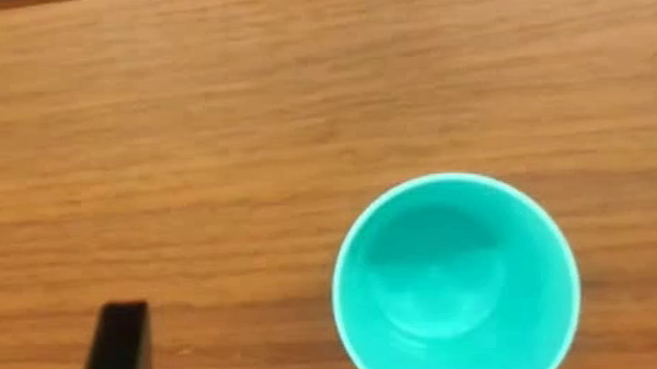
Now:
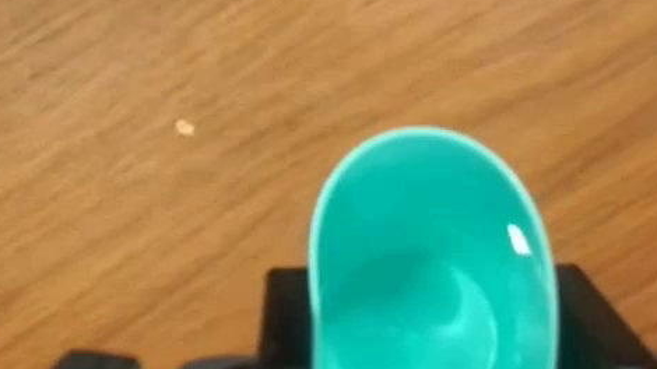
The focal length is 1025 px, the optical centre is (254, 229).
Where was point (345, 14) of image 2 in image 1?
out of view
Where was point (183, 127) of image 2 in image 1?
out of view
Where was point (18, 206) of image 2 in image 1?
out of view
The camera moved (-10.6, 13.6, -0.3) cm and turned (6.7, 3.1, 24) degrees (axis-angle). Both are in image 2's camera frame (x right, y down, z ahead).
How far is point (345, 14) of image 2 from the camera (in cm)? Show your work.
Match in image 1: out of view, so can't triangulate
Estimated depth ≈ 28.4 cm
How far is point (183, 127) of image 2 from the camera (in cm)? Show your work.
Match in image 1: out of view, so can't triangulate
Estimated depth ≈ 28.7 cm
